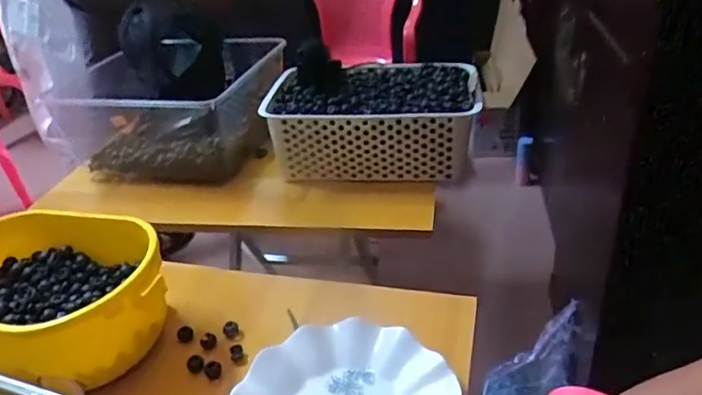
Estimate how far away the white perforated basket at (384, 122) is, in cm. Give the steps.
Opposite edges: (257, 112), (480, 112)
Real size ~ 33.8 cm
Size in the image = 480 - 257 = 223 px
Focal length ~ 550 px
Distance = focal length * real size / size in the image = 550 * 33.8 / 223 = 83.4 cm
